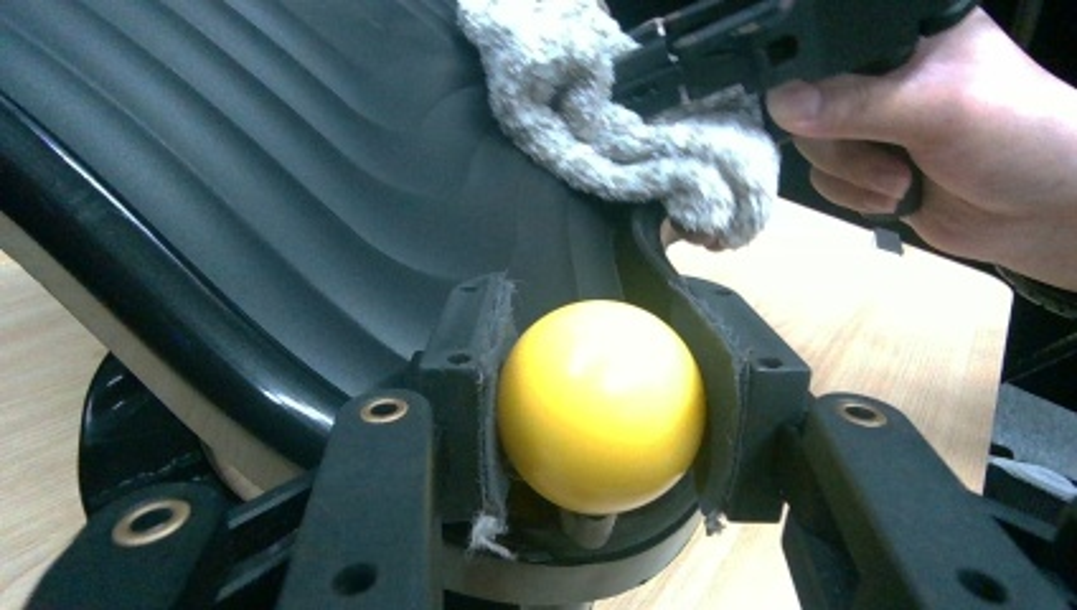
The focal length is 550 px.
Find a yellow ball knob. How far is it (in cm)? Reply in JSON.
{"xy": [600, 405], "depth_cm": 8.0}
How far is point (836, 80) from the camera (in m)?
0.181
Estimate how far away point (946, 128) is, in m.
0.178
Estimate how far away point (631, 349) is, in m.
0.085
